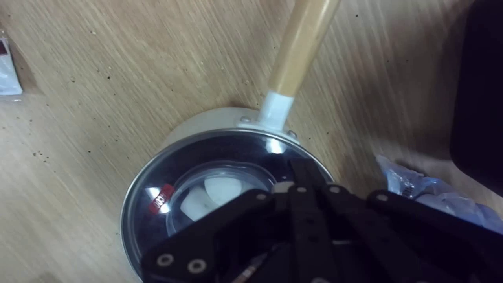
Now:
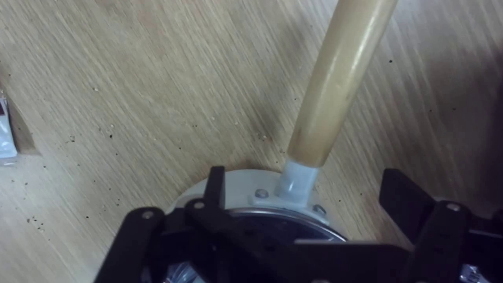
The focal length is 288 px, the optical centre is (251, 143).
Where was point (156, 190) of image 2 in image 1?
[151, 128]
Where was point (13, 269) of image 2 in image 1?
[22, 198]
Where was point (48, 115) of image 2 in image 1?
[49, 56]
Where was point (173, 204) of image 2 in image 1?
[166, 139]
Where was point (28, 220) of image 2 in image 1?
[34, 154]
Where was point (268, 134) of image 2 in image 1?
[250, 79]
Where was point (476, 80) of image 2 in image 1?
[426, 35]
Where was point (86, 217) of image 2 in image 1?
[88, 152]
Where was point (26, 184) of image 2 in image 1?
[30, 120]
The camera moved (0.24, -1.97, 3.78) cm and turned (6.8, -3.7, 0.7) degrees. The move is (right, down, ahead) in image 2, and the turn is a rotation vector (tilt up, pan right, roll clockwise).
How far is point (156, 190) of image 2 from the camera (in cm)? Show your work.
In image 1: (151, 128)
Lens distortion: small
Corrected for the turn = (151, 128) rotated by (-6.8, 3.7, -0.7) degrees = (171, 163)
Disparity in y = 163 - 190 = -27 px
Pixels from centre = 163 - 143 = 20 px
Depth = (focal length * move down - pixels from centre * move ahead) / disparity = (288 * (-1.97) - 20 * 3.78) / (-27) = (-567.36 - 75.6) / (-27) = -642.96 / (-27) = 23.8 cm
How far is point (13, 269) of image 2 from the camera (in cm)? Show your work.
In image 1: (22, 198)
Lens distortion: small
Corrected for the turn = (22, 198) rotated by (-6.8, 3.7, -0.7) degrees = (46, 234)
Disparity in y = 234 - 269 = -35 px
Pixels from centre = 234 - 143 = 91 px
Depth = (focal length * move down - pixels from centre * move ahead) / disparity = (288 * (-1.97) - 91 * 3.78) / (-35) = (-567.36 - 343.98) / (-35) = -911.34 / (-35) = 26.0 cm
